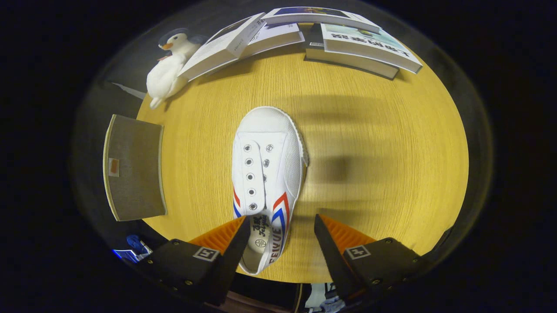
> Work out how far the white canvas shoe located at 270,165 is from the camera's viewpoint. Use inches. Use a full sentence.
The white canvas shoe located at 270,165 appears at a camera distance of 5.8 in.
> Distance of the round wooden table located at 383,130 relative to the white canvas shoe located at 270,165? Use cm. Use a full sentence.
The distance of the white canvas shoe located at 270,165 from the round wooden table located at 383,130 is about 16.8 cm.
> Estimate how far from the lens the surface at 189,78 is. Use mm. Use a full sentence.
From the viewpoint of this photo, the surface at 189,78 is 215 mm away.
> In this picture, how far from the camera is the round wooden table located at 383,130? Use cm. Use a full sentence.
The estimated depth of the round wooden table located at 383,130 from the camera is 16.4 cm.
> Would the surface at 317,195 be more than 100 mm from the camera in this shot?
Yes
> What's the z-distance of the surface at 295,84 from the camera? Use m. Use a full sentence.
The depth of the surface at 295,84 is 0.203 m.
